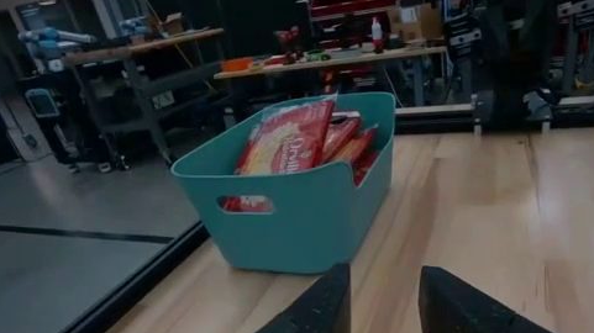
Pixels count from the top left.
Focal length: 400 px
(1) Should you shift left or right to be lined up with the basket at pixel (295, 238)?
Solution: left
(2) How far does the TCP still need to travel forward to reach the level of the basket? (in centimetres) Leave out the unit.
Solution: 24.9
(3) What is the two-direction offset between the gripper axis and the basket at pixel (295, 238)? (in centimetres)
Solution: left 6.6, then down 9.3
